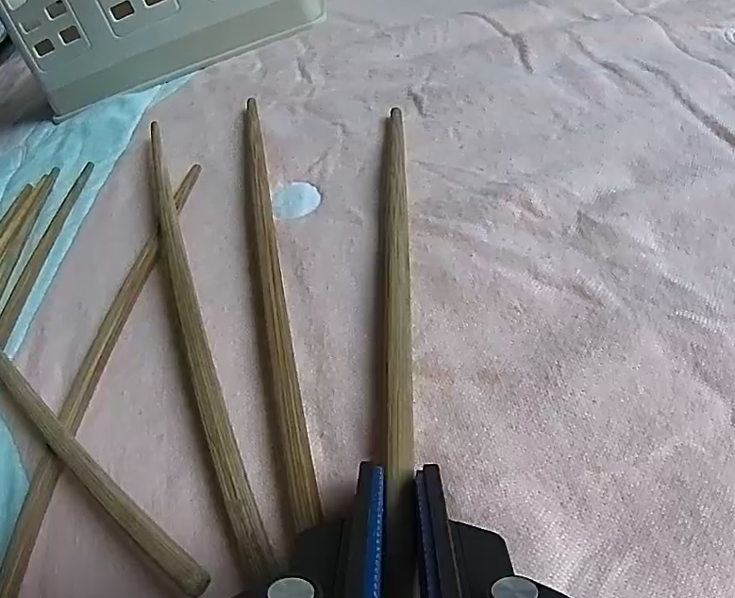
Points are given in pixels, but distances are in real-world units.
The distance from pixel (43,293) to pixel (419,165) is 15.9 cm.
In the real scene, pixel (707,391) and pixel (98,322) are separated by 19.4 cm, point to point.
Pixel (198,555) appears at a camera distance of 12.9 cm.
